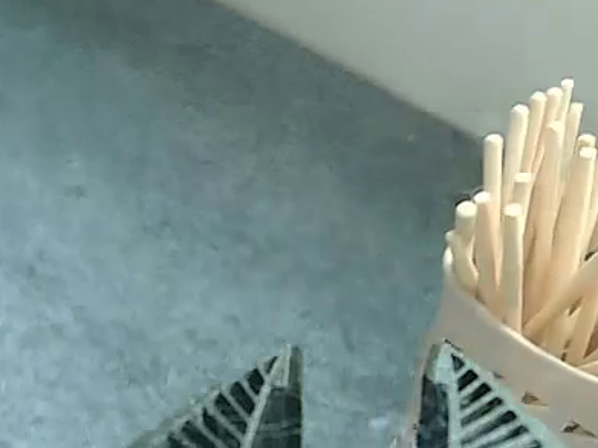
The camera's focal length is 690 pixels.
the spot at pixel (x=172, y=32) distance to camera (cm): 57.2
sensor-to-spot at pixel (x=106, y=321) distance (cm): 37.3
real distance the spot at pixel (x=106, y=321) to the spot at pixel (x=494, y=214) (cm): 25.0
